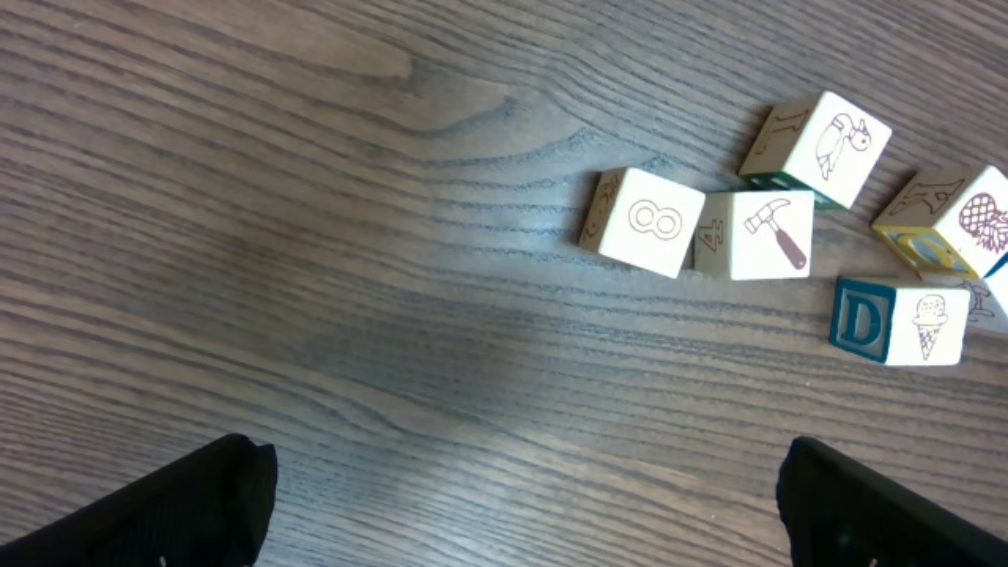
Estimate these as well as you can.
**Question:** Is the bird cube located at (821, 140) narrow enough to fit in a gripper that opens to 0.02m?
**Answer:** no

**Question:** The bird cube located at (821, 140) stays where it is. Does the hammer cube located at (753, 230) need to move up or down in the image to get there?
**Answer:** up

